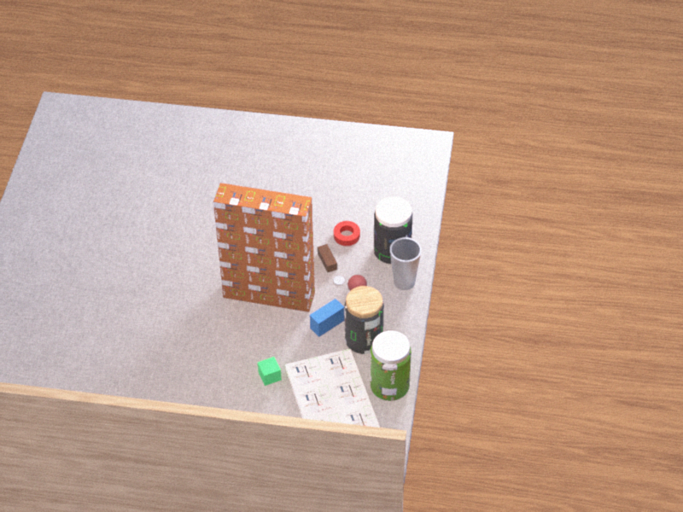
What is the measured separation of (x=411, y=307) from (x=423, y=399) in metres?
0.96

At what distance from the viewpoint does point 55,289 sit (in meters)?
3.39

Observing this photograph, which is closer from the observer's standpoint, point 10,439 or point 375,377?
point 10,439

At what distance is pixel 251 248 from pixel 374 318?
0.967 ft

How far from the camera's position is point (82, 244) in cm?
347.5

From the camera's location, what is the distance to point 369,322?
10.444 ft

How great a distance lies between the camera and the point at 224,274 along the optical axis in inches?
130.24

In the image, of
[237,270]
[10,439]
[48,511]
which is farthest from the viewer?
[237,270]

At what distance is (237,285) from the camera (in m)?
3.33

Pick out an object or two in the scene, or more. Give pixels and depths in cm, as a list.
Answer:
- block (269, 371): 319.8 cm

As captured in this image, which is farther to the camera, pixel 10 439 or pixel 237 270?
pixel 237 270

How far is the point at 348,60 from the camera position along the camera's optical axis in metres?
5.15

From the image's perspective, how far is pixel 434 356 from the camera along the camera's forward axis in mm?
4363

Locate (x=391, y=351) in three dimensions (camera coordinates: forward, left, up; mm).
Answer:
(3102, -100, -190)

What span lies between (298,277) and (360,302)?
159 mm

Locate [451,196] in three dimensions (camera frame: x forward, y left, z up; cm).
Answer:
(475.4, -33.6, 18.2)

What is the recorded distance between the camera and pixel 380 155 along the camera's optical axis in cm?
364.7

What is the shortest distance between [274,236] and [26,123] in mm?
2030
